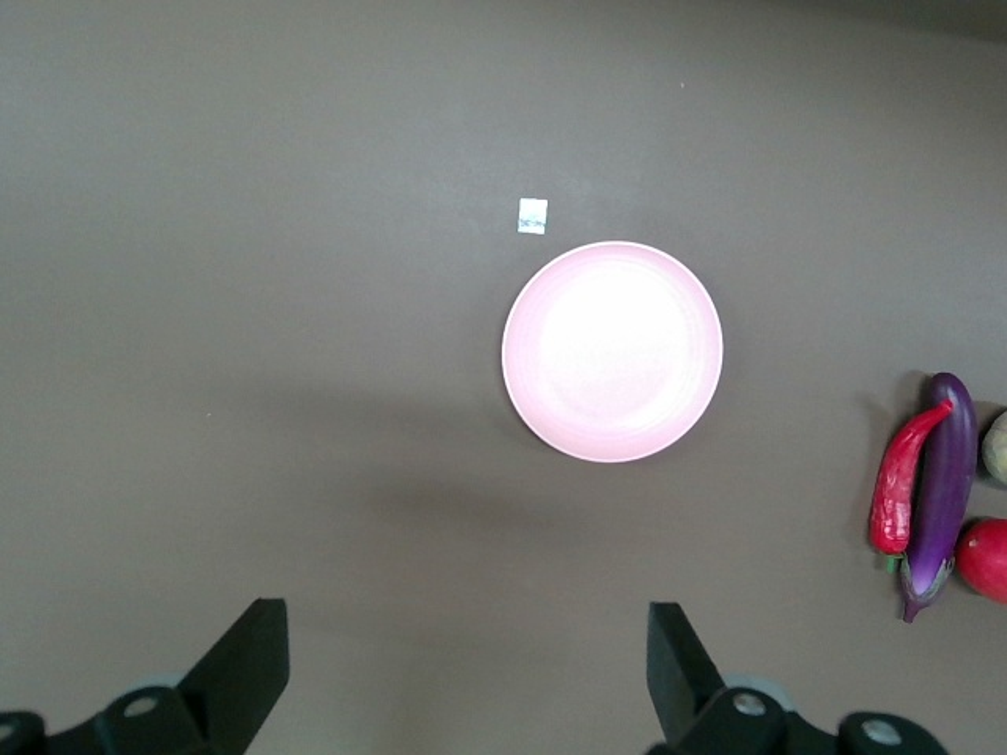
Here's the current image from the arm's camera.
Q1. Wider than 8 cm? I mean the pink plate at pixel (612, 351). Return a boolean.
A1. True

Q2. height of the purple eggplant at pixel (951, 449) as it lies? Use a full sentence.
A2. As it sits, the purple eggplant at pixel (951, 449) is 2.9 cm tall.

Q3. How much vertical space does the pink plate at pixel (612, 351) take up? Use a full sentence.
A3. As it sits, the pink plate at pixel (612, 351) is 1.9 cm tall.

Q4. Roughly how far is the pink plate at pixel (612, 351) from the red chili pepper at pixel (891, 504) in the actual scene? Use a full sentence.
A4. The real-world distance between the pink plate at pixel (612, 351) and the red chili pepper at pixel (891, 504) is approximately 30.7 cm.

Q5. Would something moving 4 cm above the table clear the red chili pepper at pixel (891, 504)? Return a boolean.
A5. True

